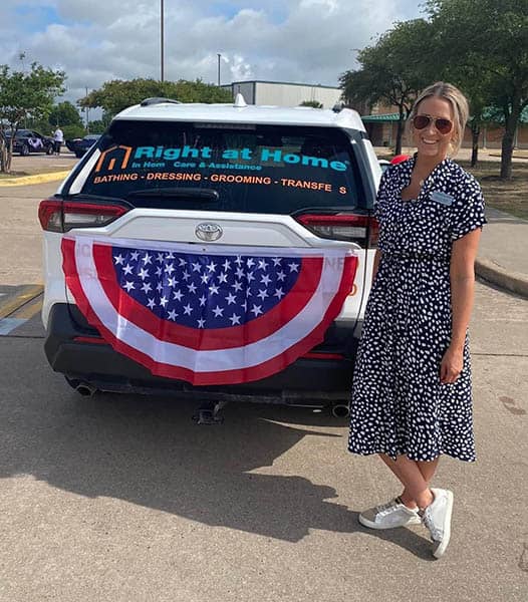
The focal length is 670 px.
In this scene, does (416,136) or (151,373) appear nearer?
(416,136)

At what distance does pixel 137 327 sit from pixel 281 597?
1.39m

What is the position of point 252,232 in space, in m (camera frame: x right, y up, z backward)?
(-0.05, 0.32, -3.11)

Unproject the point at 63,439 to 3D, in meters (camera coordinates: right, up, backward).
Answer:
(-1.14, -0.79, -3.80)

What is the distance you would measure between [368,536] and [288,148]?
1.91m

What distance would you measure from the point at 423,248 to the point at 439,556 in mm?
1318

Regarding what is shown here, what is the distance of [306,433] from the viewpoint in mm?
4000

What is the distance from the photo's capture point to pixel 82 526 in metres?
2.99

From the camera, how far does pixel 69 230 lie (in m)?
3.29

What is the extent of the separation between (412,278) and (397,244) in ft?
0.50

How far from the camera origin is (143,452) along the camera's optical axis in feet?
12.1

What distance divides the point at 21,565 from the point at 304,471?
1488mm

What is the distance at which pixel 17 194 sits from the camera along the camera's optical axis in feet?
53.9

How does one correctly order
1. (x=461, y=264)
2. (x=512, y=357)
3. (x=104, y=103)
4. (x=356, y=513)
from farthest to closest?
(x=104, y=103), (x=512, y=357), (x=356, y=513), (x=461, y=264)

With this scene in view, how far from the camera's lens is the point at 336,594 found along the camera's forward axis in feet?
8.53

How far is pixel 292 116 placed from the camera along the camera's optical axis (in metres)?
3.52

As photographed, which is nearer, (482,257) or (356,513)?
(356,513)

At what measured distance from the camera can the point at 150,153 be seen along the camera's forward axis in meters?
3.43

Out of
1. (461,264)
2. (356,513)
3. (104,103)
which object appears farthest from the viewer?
(104,103)

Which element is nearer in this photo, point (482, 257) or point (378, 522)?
point (378, 522)

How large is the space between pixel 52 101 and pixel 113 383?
19.1 metres

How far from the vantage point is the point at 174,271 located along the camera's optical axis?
3.15 metres

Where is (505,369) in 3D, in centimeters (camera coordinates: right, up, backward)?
(188, -54, -518)
